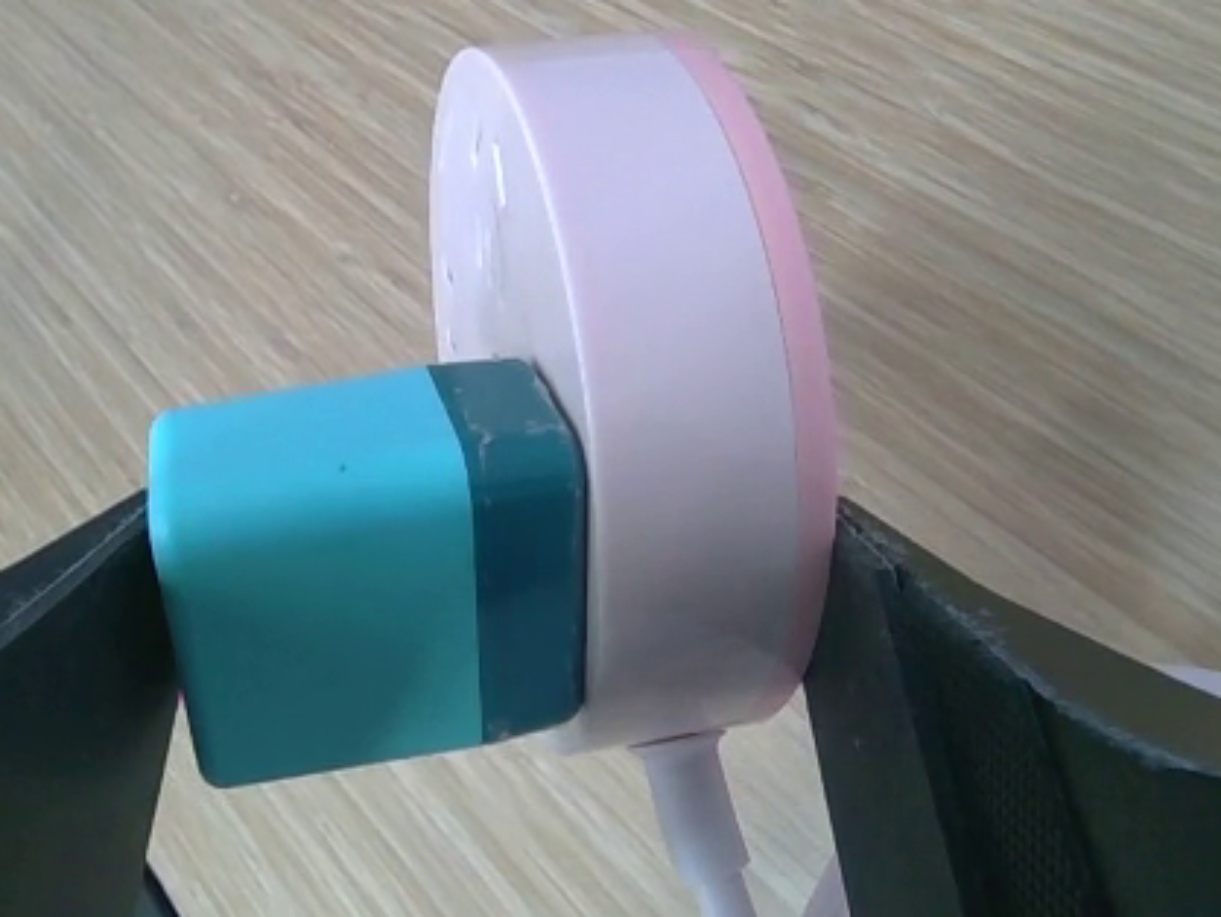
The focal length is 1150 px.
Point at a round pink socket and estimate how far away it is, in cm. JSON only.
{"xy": [614, 226], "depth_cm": 12.1}
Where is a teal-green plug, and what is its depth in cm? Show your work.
Location: (369, 544)
Edges: (165, 604), (583, 534)
Apparent size = √((583 − 165)² + (604 − 534)²) = 424 px
True size ≈ 4.3 cm
Distance = focal length × true size / apparent size = 1150 × 4.3 / 424 = 11.7 cm
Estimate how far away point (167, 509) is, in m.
0.11
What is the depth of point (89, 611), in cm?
11.2
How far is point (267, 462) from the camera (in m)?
0.12
